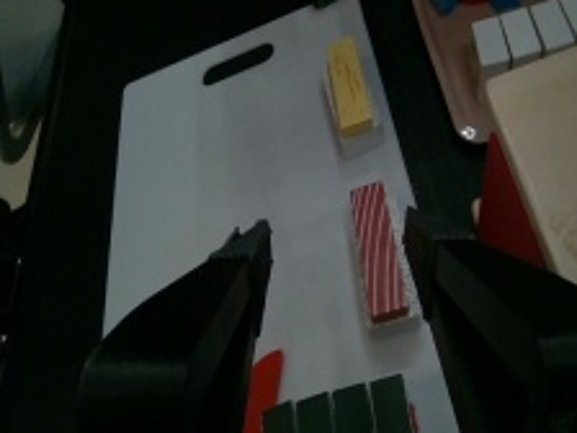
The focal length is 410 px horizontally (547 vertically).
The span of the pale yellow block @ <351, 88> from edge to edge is 28 millimetres.
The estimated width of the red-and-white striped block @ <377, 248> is 24 millimetres.
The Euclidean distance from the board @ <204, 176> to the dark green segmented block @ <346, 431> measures 223 millimetres.
